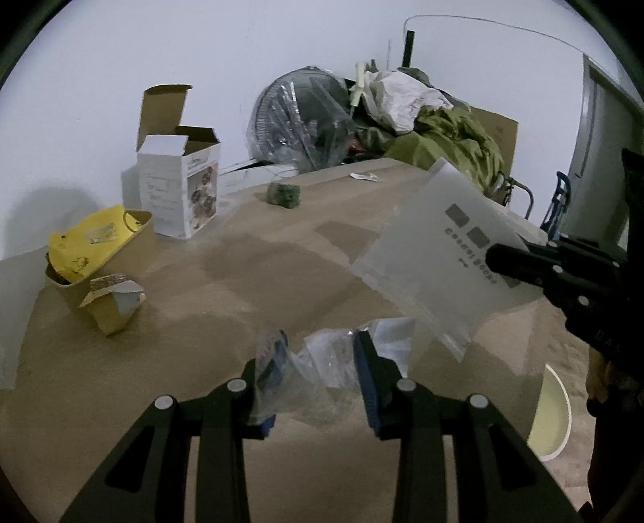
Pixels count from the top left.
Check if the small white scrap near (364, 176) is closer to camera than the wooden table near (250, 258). Nope
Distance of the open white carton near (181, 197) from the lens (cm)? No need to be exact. Approximately 27 centimetres
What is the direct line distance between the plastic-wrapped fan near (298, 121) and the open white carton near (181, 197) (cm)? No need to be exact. Approximately 55 centimetres
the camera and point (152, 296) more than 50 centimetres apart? Nope
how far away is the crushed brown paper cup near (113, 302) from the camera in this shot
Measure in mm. Approximately 168 millimetres
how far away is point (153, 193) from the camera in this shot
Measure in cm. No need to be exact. Approximately 27 centimetres
